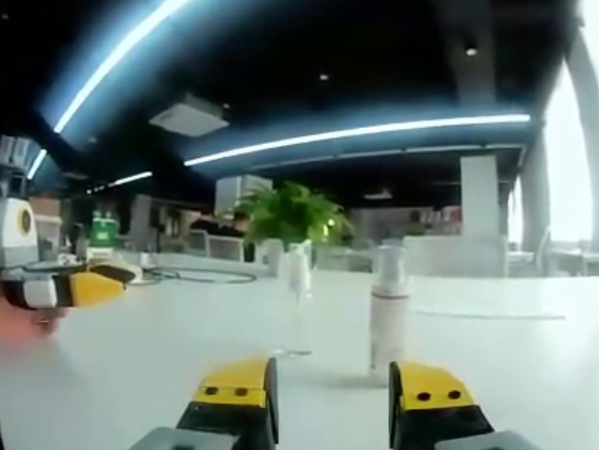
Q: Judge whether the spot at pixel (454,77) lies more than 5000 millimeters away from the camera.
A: nope
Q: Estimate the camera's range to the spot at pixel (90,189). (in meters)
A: Estimated at 5.350 meters.
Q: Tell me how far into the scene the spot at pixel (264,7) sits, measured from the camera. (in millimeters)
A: It's roughly 2137 millimeters from the lens.
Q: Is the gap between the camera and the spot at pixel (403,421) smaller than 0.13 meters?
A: yep
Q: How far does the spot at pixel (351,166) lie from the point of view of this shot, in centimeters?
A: Looks like 523.1 centimeters.
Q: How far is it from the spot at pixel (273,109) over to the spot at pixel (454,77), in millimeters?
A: About 2257 millimeters apart.
